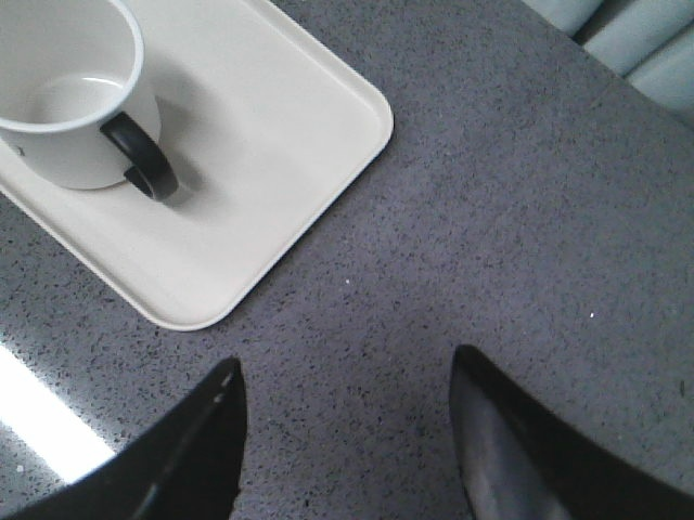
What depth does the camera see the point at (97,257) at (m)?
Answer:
It's about 0.328 metres away.
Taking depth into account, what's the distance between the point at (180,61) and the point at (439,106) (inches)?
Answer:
Around 7.5 inches.
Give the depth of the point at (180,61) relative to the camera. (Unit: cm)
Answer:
It's roughly 37.9 centimetres from the lens.
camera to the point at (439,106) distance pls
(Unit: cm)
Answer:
Maybe 40.4 centimetres.
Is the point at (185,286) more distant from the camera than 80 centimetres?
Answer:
No
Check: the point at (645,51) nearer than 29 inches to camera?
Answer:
Yes
